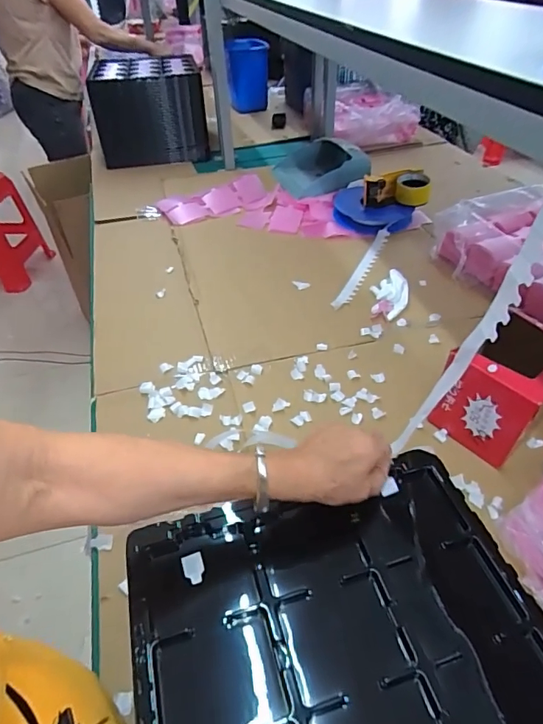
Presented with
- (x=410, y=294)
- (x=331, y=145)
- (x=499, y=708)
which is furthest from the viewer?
(x=331, y=145)

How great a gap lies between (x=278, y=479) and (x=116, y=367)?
3.239 feet

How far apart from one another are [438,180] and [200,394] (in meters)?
1.19

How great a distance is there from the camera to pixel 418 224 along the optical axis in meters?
1.16

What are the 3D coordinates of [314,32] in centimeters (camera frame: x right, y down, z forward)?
(6.2, -48.2, 66.2)

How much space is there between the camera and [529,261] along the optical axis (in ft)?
1.14

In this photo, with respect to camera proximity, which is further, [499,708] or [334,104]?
[334,104]

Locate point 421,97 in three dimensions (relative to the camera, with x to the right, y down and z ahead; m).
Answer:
(0.570, -1.010, 1.730)

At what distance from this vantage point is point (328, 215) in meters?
1.20

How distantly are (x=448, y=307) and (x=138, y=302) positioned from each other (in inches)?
30.56

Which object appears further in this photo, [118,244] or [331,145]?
[331,145]

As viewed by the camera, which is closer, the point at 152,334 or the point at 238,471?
the point at 238,471

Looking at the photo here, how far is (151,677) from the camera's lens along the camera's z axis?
372 mm

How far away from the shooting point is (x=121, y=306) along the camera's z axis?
124.2cm

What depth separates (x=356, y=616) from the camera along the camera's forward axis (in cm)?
44.8

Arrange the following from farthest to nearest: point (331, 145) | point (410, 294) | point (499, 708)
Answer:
point (331, 145) > point (410, 294) > point (499, 708)

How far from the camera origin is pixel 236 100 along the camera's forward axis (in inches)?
89.53

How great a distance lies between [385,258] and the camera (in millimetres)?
1039

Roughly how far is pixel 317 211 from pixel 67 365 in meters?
1.31

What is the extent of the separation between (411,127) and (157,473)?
1546 millimetres

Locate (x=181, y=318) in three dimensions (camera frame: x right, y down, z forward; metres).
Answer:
(-0.239, -0.116, 1.224)

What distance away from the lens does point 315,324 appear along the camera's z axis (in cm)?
88.9

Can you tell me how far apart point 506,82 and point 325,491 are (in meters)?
0.37
